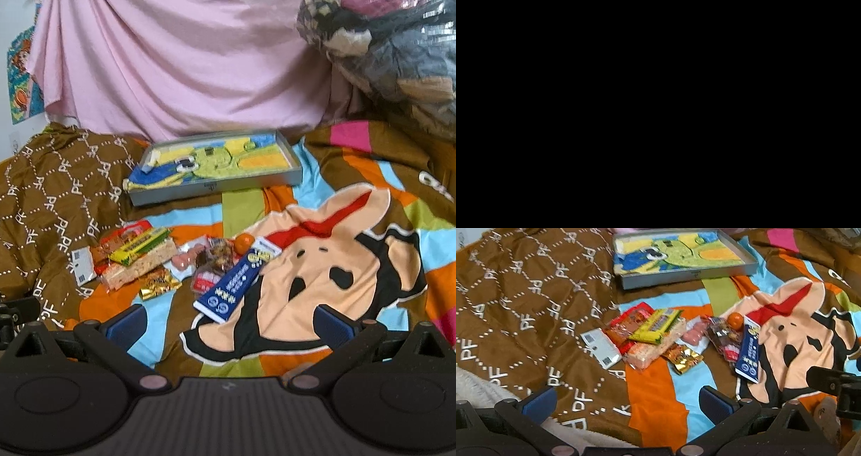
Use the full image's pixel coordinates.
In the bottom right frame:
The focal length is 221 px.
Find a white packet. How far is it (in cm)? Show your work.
Position in the image: (600, 348)
Opposite edges: (591, 354), (610, 339)
Size in the image = sqrt((610 - 591)**2 + (354 - 339)**2) = 24 px
Physical size ~ 3.9 cm
Distance = focal length * physical size / size in the image = 221 * 3.9 / 24 = 35.9 cm
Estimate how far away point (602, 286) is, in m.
0.449
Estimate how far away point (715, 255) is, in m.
0.551
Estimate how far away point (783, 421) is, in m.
0.067
